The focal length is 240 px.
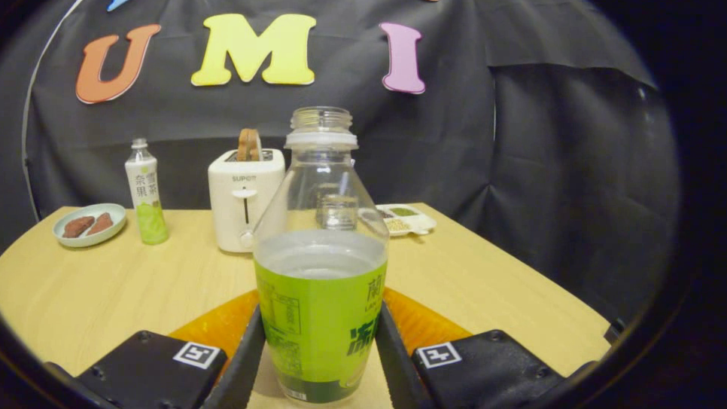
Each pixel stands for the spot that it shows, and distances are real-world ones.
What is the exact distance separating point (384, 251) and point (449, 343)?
0.055 meters

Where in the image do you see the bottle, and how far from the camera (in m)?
[320, 279], 0.087 m

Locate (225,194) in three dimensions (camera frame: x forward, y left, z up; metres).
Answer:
(0.325, 0.208, 0.016)

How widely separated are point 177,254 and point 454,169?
89.4 cm

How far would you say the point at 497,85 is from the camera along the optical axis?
0.781 m

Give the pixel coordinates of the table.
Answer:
(83, 294)

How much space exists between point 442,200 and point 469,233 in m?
0.345

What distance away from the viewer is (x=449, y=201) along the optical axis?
0.899m

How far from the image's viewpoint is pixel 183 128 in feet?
1.540

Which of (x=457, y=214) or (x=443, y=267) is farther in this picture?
(x=457, y=214)

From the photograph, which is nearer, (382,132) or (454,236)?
(454,236)

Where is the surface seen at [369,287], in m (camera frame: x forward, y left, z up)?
(0.097, -0.003, -0.040)

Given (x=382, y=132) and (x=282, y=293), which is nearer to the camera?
(x=282, y=293)

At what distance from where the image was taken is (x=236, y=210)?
33.8cm

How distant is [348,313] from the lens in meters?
0.092

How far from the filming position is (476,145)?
2.822 feet

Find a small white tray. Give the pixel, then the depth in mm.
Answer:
[407, 218], 580 mm

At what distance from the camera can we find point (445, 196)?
0.884 metres

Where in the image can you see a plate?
(89, 226)

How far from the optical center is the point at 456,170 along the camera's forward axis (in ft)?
2.836

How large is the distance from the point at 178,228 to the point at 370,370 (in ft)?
1.611
